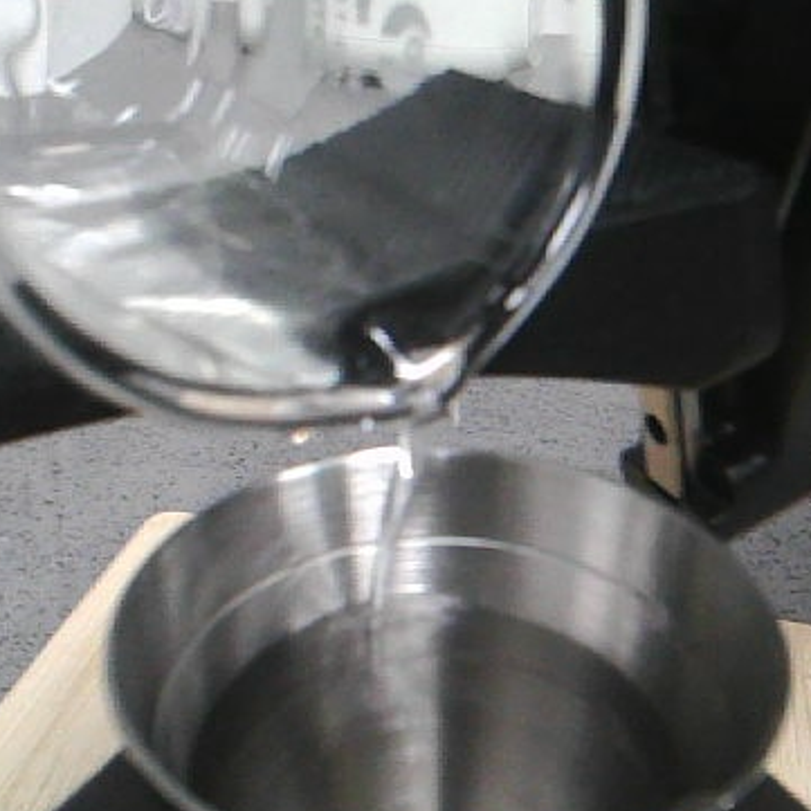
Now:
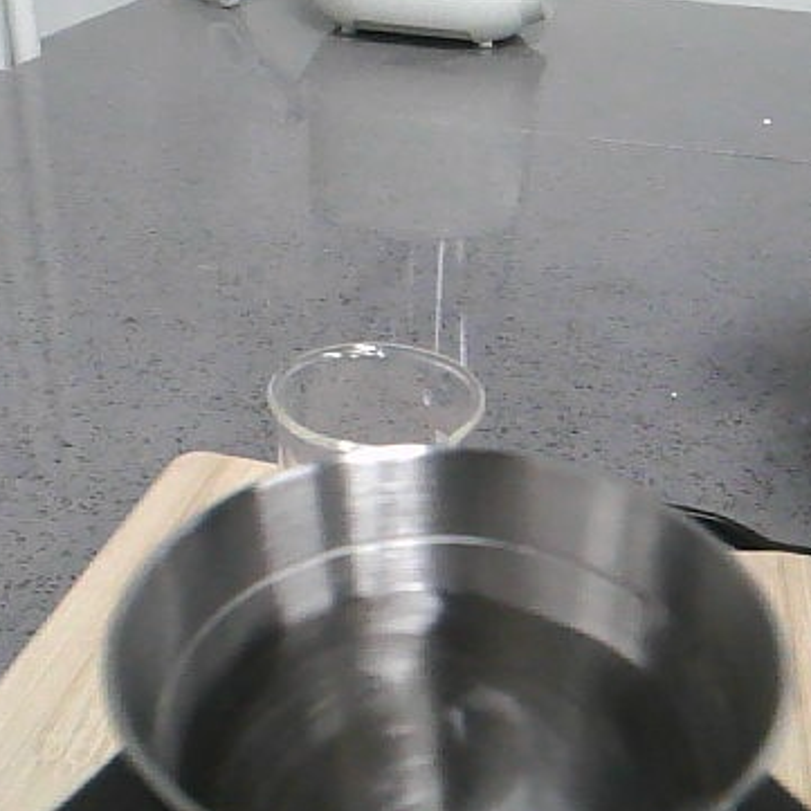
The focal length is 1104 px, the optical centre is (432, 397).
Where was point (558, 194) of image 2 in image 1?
hidden
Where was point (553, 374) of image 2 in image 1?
[520, 428]
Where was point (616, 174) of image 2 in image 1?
hidden
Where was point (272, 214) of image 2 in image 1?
hidden
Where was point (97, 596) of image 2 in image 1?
[67, 656]
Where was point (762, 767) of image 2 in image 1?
on the gripper
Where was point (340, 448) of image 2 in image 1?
hidden
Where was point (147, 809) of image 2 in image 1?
on the gripper
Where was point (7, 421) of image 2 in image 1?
out of view
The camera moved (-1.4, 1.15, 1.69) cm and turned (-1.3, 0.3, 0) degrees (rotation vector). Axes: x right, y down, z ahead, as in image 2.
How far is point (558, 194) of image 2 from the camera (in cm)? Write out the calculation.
In image 1: hidden, so can't triangulate
Depth by eye ≈ 62.5 cm
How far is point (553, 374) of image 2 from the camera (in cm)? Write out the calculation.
In image 1: (520, 428)
Lens distortion: small
With the camera's turn undone = (520, 428) rotated by (1.3, -0.3, 0) degrees = (514, 403)
Parallax in x = 514 - 553 = -39 px
Pixels from centre = 514 - 432 = 82 px
Depth = (focal length · move right - pixels from centre · move ahead) / parallax = (1104 · (-1.4) - 82 · 1.69) / (-39) = (-1545.6 - 138.58) / (-39) = -1684.18 / (-39) = 43.2 cm
